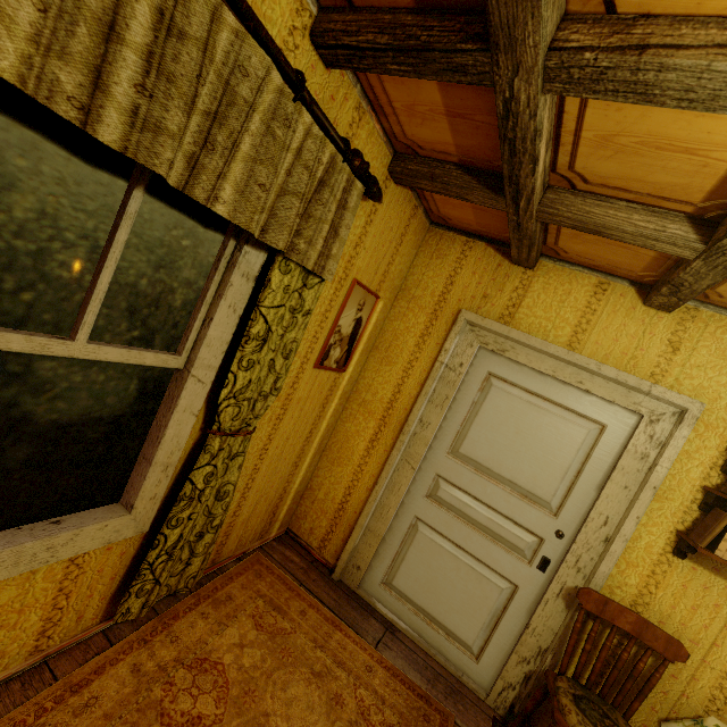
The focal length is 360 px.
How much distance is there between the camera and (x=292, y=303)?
179 centimetres

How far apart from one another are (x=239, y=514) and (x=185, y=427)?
1038 millimetres

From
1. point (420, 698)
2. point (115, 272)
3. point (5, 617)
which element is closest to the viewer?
point (115, 272)

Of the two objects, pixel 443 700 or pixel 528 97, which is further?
pixel 443 700

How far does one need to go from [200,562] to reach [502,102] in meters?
2.57

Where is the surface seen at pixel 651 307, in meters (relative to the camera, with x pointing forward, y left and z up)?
(2.28, -1.81, 0.35)

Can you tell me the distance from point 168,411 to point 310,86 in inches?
58.6

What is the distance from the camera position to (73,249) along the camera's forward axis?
112 centimetres

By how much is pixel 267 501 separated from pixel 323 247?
192cm

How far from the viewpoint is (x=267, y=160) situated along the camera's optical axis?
1.24m

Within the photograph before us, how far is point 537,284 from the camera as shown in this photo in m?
2.57

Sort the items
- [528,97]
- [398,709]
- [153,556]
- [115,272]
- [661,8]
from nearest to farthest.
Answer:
[661,8] → [528,97] → [115,272] → [153,556] → [398,709]

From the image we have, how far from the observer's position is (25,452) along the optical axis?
126cm

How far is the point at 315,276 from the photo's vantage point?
1807 millimetres

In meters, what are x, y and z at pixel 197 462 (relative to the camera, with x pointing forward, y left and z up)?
(1.73, 0.79, -0.47)

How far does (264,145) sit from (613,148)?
1.29 metres

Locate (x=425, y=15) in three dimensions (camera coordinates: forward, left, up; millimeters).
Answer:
(1168, -199, 1119)

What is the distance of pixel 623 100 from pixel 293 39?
1118 millimetres

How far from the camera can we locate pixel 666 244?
5.25ft

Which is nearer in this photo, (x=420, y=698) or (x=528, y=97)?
(x=528, y=97)

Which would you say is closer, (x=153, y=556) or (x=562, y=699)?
(x=153, y=556)

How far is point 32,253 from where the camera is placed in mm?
1049

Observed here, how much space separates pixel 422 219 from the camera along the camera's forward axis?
110 inches
